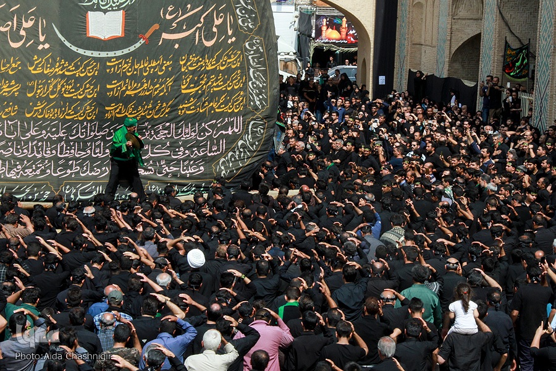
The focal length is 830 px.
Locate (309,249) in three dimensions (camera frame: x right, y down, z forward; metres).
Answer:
(0.35, 0.72, 9.37)

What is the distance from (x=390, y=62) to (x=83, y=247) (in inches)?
815

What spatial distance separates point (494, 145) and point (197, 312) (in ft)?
31.5

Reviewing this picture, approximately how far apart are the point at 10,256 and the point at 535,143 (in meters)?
11.0

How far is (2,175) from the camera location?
1345 centimetres

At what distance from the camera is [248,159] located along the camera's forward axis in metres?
14.1

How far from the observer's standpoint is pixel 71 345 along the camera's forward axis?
20.2 feet

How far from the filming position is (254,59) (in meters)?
14.0

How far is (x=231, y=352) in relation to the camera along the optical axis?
6203 millimetres

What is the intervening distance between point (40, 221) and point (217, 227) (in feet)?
7.35

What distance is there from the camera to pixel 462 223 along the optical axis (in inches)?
399

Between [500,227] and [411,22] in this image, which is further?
[411,22]

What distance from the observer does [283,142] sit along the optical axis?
1662 centimetres

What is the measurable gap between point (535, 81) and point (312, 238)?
10802mm

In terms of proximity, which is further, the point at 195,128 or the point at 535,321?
the point at 195,128

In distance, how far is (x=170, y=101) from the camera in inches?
545

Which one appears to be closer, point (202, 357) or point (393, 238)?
point (202, 357)

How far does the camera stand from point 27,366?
21.1ft

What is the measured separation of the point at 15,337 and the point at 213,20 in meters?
8.39

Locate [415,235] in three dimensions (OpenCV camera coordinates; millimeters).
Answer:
(1502, 550, 9039)

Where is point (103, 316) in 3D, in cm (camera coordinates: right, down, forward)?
(-141, 105, 666)

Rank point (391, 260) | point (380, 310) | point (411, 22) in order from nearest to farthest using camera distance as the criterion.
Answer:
point (380, 310)
point (391, 260)
point (411, 22)

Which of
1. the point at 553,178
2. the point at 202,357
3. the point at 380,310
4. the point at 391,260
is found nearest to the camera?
the point at 202,357
